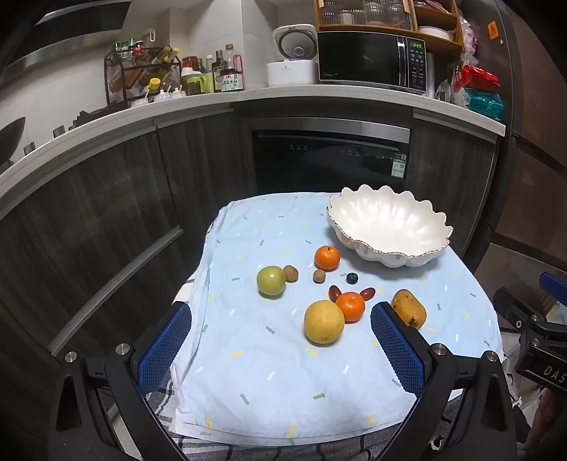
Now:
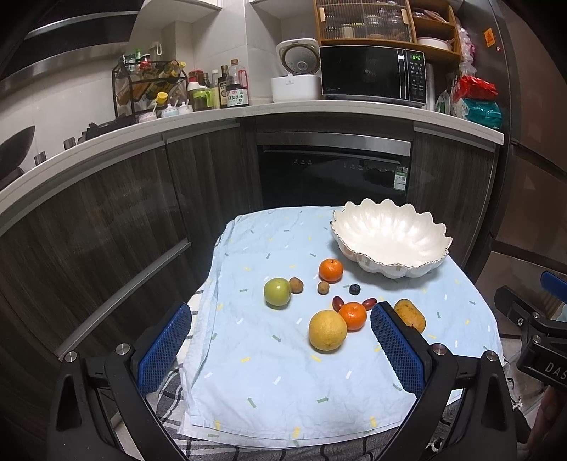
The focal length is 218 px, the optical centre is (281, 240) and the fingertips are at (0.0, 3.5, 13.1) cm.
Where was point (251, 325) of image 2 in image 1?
[244, 316]
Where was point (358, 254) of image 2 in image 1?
[356, 241]
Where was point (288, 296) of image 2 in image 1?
[282, 285]
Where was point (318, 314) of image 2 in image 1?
[313, 305]
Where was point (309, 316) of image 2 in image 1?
[304, 307]
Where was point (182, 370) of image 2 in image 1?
[172, 365]
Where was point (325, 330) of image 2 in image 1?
[322, 322]
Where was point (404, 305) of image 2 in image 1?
[404, 296]
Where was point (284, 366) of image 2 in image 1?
[278, 360]
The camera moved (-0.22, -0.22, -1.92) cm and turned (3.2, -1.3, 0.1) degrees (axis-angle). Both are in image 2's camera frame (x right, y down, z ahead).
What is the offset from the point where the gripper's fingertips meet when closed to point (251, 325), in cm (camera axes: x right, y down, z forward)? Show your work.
In image 1: (244, 316)
Lens distortion: small
Corrected for the turn = (244, 316) rotated by (-3.2, 1.3, -0.1) degrees = (248, 330)
Parallax in y = 330 - 325 = 5 px, too small to triangulate
Estimated depth: about 32.9 cm
Right of the camera: about -4.7 cm
Down from the camera: about 13.4 cm
Offset = (right, down, depth) - fingertips = (-4.7, 13.4, 32.9) - (0.0, 3.5, 13.1) = (-4.7, 9.9, 19.8) cm
If I closed now, would that point be between the fingertips? no
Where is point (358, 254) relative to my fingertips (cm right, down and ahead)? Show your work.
In image 1: (356, 241)
Lens distortion: small
Corrected for the turn = (356, 241) rotated by (-3.2, 1.3, -0.1) degrees = (362, 253)
Parallax in x = 362 - 358 = 4 px, too small to triangulate
Estimated depth: about 36.3 cm
Right of the camera: about 13.5 cm
Down from the camera: about 2.3 cm
Offset = (right, down, depth) - fingertips = (13.5, 2.3, 36.3) - (0.0, 3.5, 13.1) = (13.5, -1.2, 23.2) cm
If I closed now, would that point be between the fingertips? no
